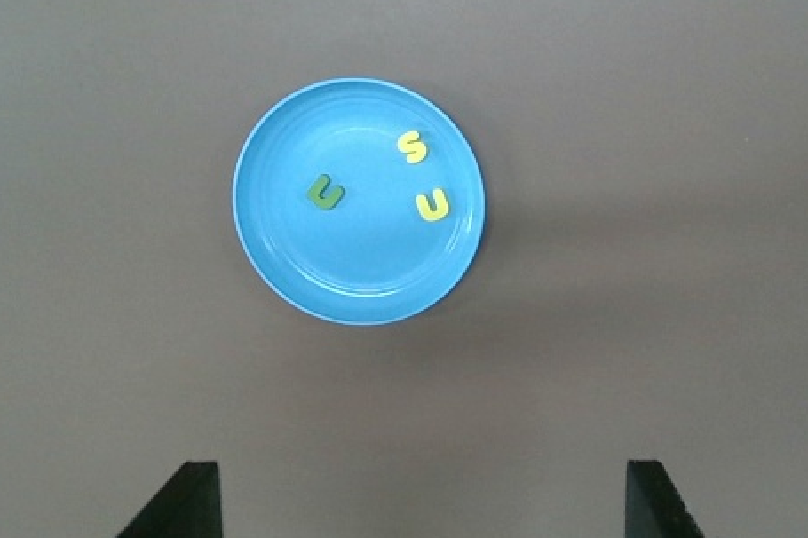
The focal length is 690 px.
1. I need the distance from the fingertips to the blue plate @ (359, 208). Use centimetres.
approx 40.6 cm
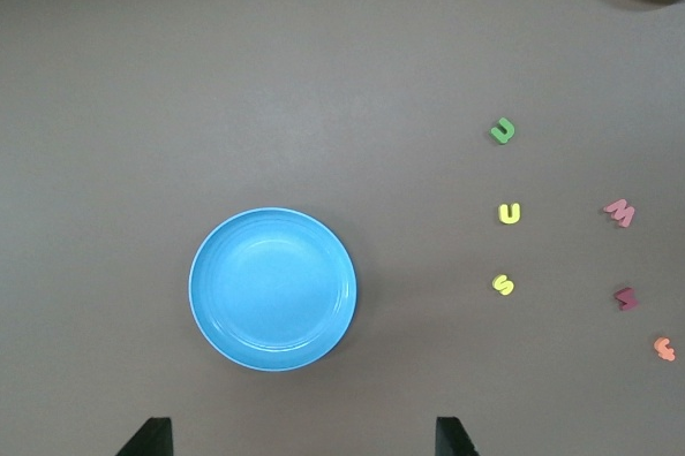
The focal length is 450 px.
2. I need the distance from the fingertips to the blue plate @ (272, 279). Use centimetres.
approx 38.6 cm
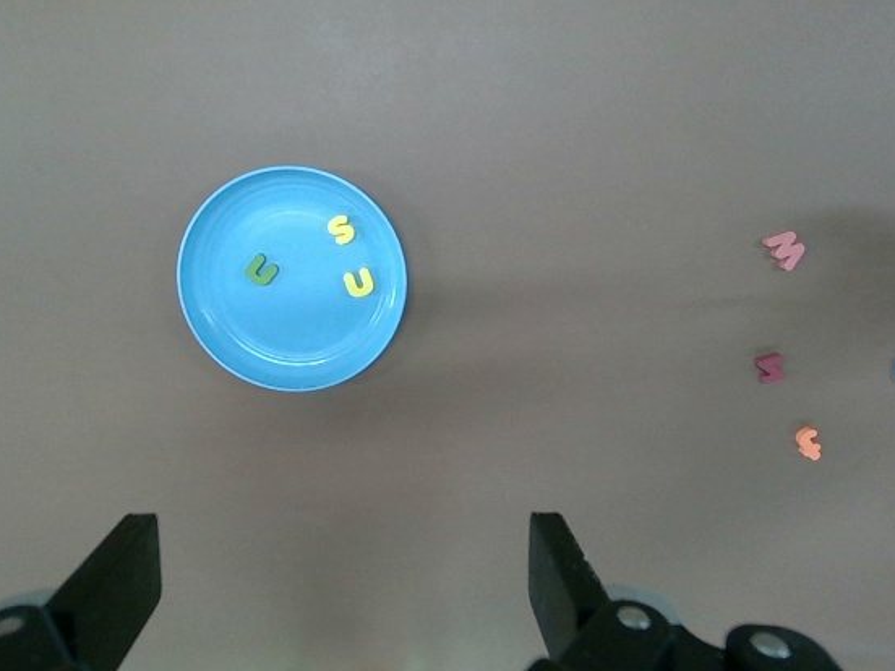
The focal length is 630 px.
3. I need the distance from the fingertips to the blue plate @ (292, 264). Use centimetres.
approx 40.6 cm
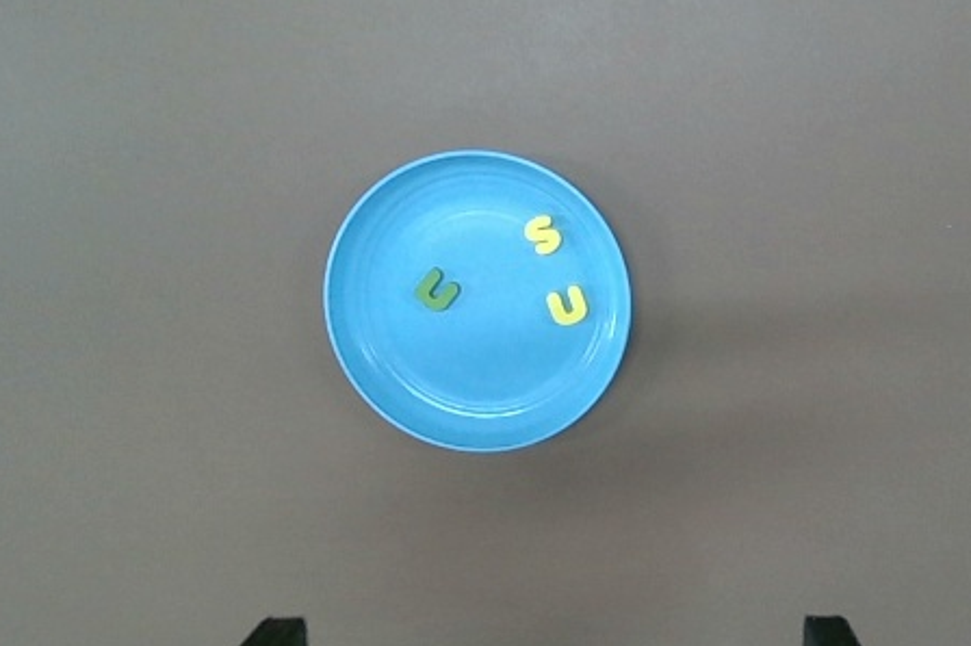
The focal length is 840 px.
4. I need the distance from the fingertips to the blue plate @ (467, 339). Use centimetres.
approx 41.0 cm
